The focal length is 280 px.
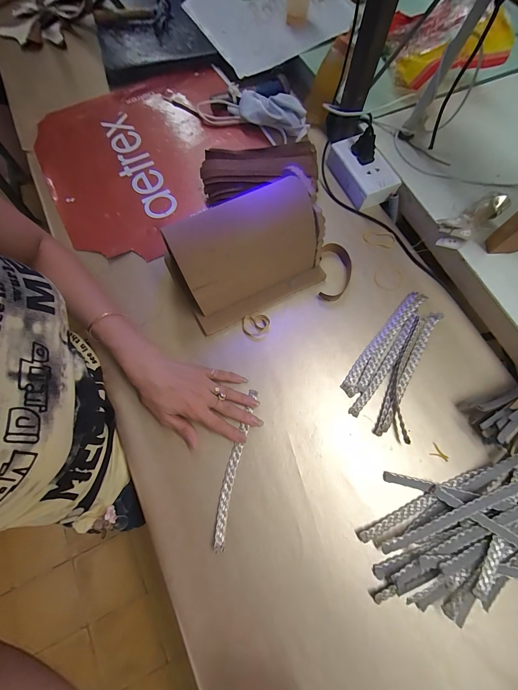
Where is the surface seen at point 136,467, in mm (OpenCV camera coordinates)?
(-162, 162, 368)

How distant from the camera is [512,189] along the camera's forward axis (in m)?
0.465

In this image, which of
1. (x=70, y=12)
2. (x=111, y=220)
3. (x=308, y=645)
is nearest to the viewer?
(x=308, y=645)

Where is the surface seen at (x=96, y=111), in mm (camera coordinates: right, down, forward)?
(-318, -458, 545)

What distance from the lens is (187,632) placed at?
0.304 metres

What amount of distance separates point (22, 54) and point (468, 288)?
40.68 inches

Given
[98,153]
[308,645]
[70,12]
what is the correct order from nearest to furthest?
[308,645] < [98,153] < [70,12]

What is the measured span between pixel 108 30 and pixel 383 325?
0.816 m

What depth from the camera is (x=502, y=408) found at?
13.69 inches

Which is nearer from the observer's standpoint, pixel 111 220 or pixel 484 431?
pixel 484 431

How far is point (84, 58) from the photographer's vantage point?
60.6 centimetres

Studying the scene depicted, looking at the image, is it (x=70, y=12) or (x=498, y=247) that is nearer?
(x=498, y=247)

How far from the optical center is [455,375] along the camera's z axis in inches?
15.56

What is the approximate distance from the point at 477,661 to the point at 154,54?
1.090 metres

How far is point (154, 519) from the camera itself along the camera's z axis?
1.143 ft

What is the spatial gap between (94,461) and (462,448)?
0.476 m

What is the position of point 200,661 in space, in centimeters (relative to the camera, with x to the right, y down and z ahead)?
(-6.2, 33.6, 29.5)

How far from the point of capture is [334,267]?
0.448 metres

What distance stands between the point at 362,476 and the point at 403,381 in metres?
0.141

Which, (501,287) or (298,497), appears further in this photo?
(501,287)

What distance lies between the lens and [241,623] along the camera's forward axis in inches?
12.07

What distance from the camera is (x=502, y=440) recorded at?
1.098 ft

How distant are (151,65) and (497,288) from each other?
79.1 centimetres
